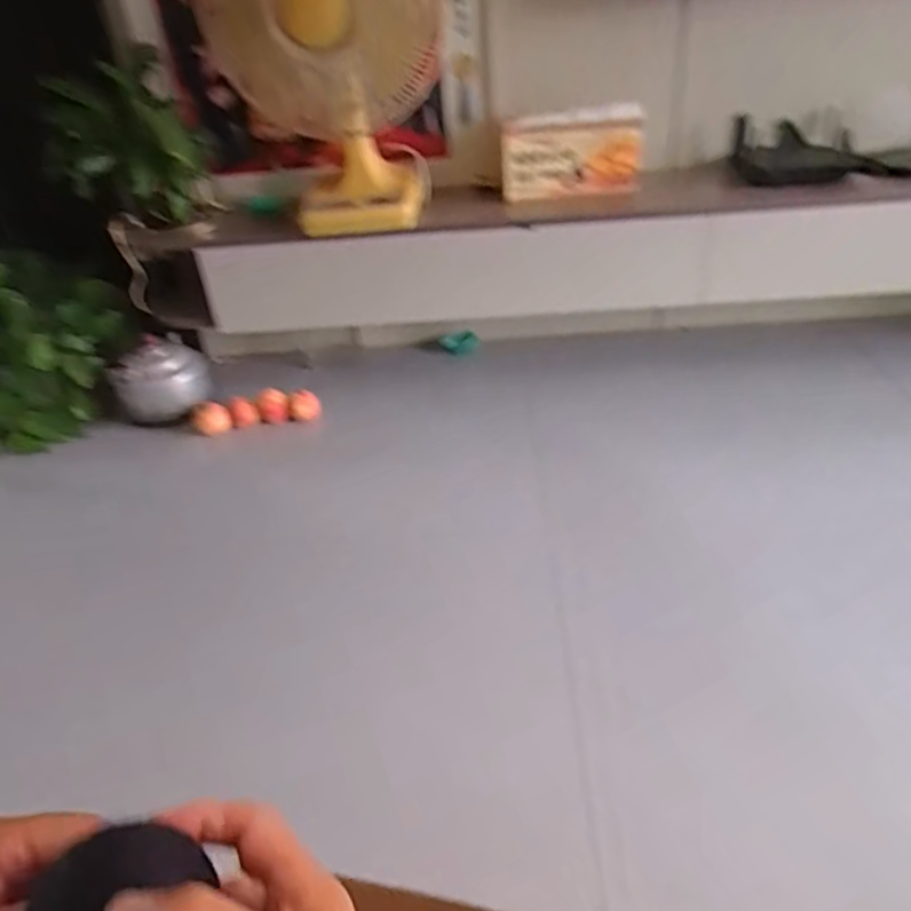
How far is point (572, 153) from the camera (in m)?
1.416
